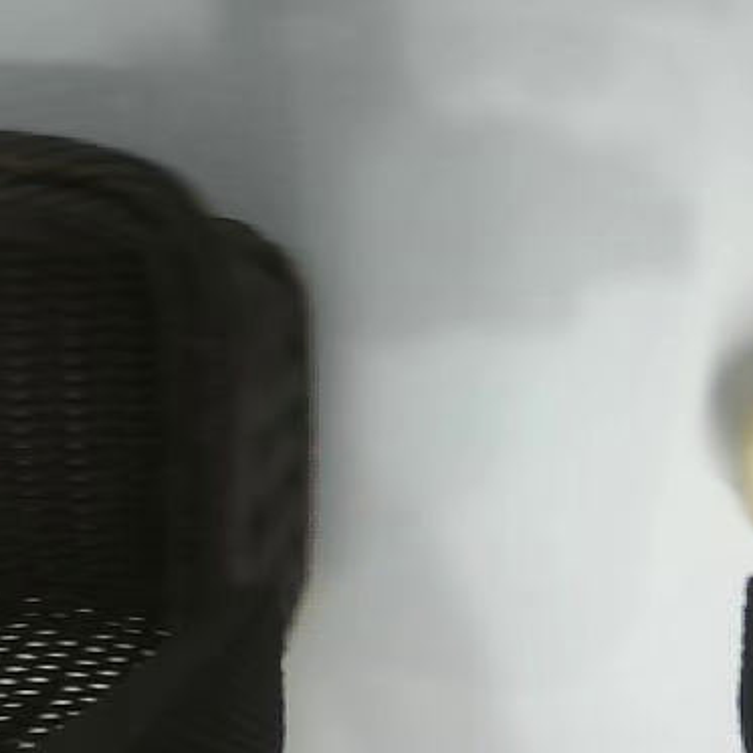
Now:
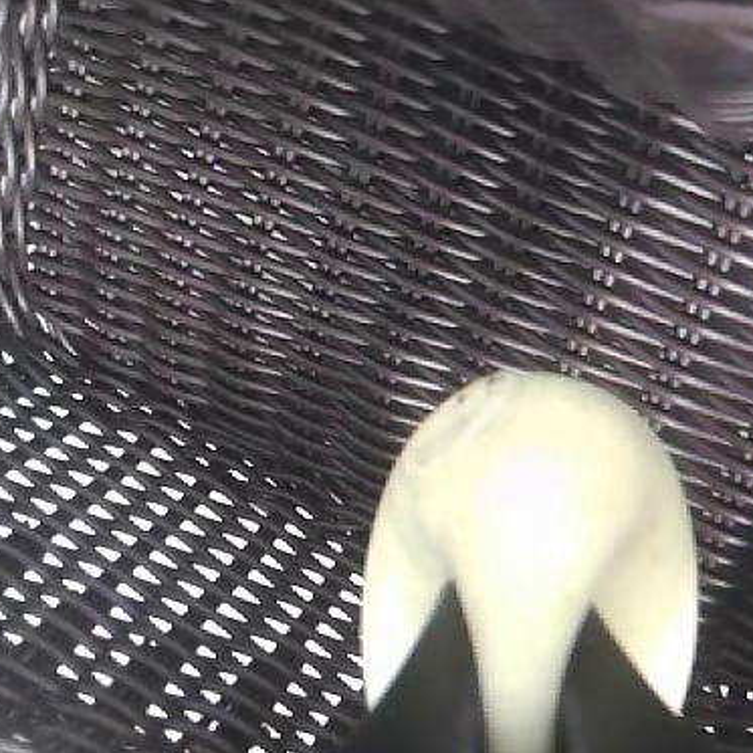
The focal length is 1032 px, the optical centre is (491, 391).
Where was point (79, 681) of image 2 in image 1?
out of view
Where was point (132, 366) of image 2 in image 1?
out of view
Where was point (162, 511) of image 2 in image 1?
out of view
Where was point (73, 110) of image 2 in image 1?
out of view
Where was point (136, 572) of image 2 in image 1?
out of view
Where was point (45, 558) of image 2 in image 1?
out of view
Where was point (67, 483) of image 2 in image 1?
out of view
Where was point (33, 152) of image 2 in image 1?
out of view
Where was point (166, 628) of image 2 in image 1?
out of view
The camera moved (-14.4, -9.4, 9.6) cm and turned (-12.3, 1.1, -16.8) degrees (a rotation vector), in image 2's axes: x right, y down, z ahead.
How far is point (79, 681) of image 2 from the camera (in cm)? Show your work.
Match in image 1: out of view, so can't triangulate
Estimated depth ≈ 21.5 cm
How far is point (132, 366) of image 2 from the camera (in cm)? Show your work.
Match in image 1: out of view, so can't triangulate
Estimated depth ≈ 26.5 cm
